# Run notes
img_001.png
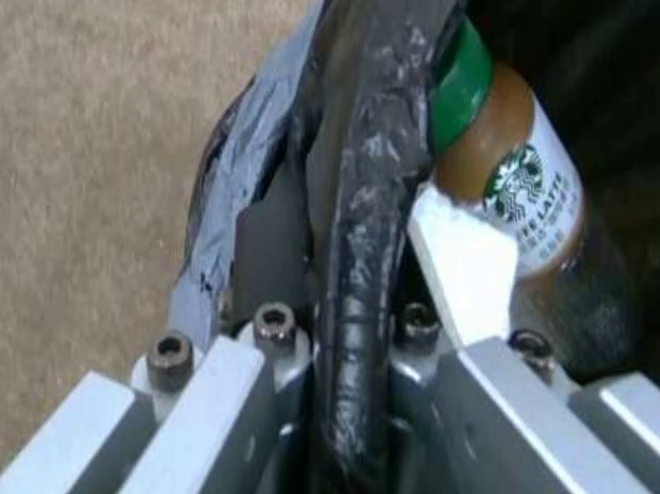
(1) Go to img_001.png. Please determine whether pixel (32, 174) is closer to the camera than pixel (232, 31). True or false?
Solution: True
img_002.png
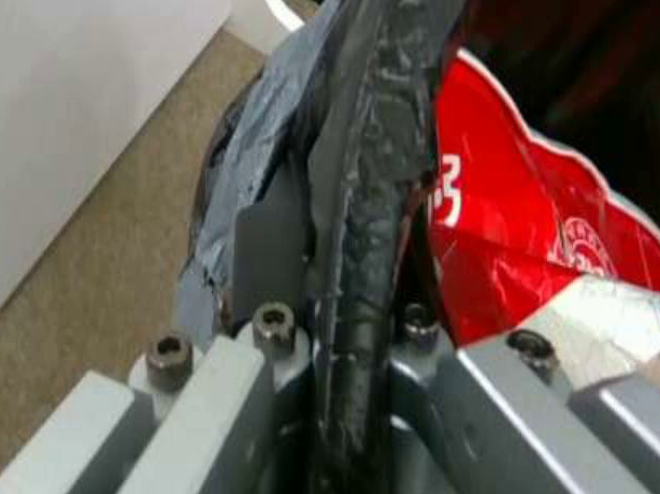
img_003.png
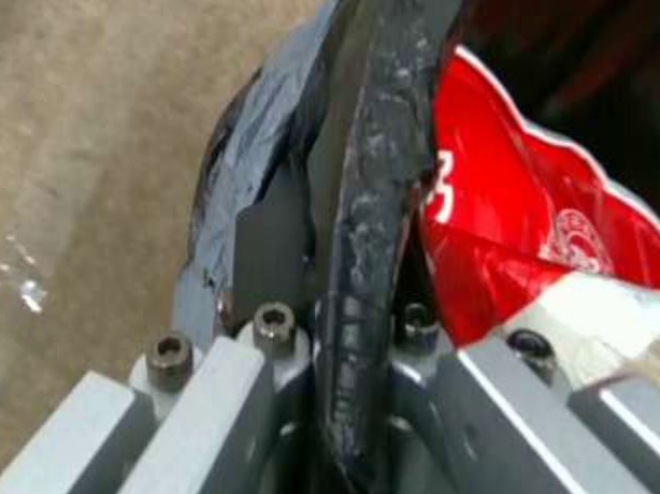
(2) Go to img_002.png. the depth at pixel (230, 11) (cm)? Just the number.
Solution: 65.2
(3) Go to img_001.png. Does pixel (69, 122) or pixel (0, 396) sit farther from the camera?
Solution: pixel (69, 122)
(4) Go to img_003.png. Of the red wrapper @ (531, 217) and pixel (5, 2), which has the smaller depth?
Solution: red wrapper @ (531, 217)
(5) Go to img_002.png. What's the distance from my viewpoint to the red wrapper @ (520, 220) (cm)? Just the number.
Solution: 15.9
